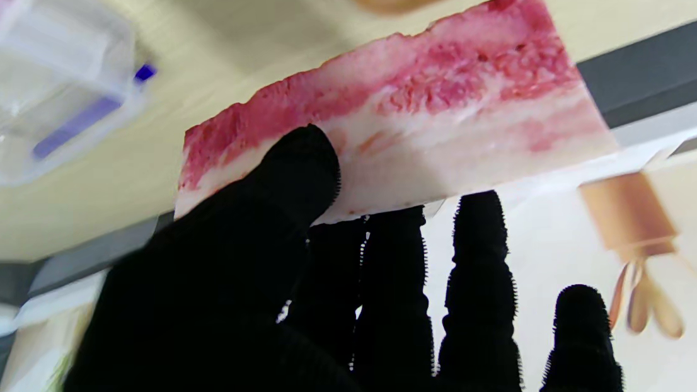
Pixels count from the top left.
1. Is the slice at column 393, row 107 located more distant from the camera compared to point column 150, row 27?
Nope
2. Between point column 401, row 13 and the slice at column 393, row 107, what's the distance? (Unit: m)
0.186 m
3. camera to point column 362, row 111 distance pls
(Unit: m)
0.115 m
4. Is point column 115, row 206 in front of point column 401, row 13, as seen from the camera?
Nope
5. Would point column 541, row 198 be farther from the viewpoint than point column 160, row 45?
Yep
